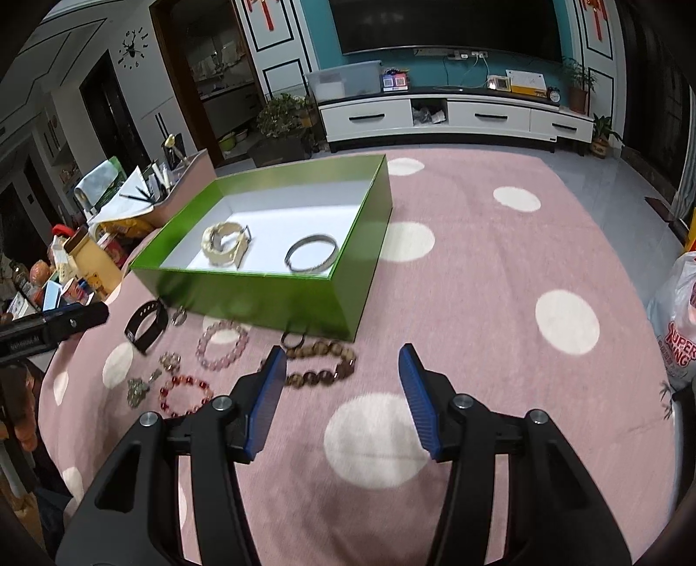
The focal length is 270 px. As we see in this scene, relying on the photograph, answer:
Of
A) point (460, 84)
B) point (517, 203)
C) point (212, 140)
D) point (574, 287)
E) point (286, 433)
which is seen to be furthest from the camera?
point (212, 140)

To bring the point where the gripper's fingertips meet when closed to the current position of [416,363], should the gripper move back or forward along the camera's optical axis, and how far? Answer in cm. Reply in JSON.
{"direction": "back", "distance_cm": 2.8}

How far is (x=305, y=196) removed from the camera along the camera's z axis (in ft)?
1.178

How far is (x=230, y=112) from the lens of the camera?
2668mm

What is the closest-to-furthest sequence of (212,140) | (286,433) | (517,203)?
1. (286,433)
2. (517,203)
3. (212,140)

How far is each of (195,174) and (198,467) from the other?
586 millimetres

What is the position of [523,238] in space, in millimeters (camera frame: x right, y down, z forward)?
(201, -49, 249)

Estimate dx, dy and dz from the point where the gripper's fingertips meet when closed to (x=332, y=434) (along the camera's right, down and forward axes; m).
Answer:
(-0.009, 0.067, 0.033)

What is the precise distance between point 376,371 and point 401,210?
21.5 cm

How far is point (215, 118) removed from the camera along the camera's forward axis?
2.432 meters

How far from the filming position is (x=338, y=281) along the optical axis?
0.169 metres

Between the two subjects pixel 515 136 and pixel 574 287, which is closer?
pixel 574 287

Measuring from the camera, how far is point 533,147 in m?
1.375

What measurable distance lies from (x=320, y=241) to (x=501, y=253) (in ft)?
0.664

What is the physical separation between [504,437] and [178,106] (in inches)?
117.79

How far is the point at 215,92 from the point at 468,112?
9.048ft

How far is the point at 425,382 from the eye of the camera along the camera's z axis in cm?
8.9

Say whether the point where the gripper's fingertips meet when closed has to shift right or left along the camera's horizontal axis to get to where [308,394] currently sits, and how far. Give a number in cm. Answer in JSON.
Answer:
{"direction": "left", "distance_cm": 2.8}

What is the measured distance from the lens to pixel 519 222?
0.877 ft

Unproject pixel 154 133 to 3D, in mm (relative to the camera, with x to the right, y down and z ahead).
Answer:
(-2078, -1628, 2028)

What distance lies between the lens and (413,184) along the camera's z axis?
1.208 ft

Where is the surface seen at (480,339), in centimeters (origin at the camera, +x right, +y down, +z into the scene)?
(10.6, 4.4, 18.7)

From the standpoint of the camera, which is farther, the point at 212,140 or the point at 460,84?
the point at 212,140

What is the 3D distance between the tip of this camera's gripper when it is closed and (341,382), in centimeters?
7.1

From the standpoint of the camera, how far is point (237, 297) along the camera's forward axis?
0.211 m

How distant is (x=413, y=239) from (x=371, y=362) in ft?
0.490
